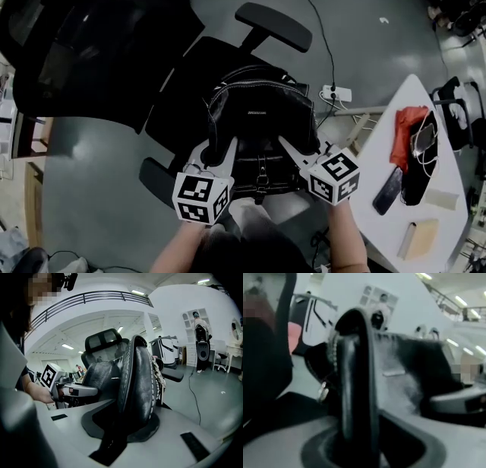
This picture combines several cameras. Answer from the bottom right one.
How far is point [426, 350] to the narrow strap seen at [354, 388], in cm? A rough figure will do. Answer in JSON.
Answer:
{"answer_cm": 15}
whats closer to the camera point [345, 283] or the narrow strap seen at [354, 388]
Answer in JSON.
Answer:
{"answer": "narrow strap seen at [354, 388]"}
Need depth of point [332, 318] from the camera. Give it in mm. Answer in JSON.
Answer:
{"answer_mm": 2341}
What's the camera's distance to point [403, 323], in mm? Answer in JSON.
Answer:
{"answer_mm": 2843}
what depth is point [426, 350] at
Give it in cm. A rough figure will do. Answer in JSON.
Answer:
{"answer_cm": 17}
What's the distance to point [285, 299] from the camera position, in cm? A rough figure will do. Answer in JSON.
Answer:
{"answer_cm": 33}
